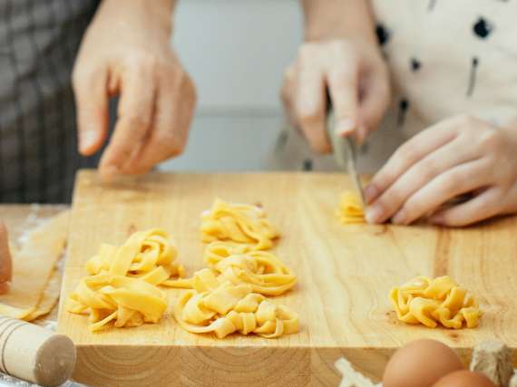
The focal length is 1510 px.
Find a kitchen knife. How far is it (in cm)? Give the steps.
Position in the image: (345, 153)
Opposite edges: (328, 104), (365, 203)
Size in pixels = sqrt((365 - 328)^2 + (203 - 104)^2) = 106 px
Real size ≈ 8.4 cm
Depth = focal length * real size / size in pixels = 1510 * 8.4 / 106 = 119.7 cm
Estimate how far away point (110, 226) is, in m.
1.139
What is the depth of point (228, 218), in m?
1.102
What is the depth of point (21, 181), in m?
1.410
